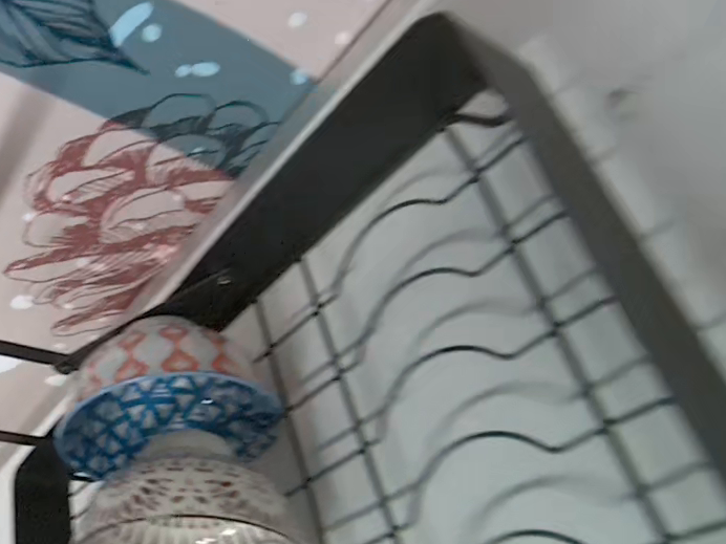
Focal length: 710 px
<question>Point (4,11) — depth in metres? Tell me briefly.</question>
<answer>It's 0.370m away.</answer>
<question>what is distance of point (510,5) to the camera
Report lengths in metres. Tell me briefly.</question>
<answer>0.362m from the camera.</answer>
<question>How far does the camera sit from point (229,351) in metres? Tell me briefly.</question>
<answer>0.339m, roughly.</answer>
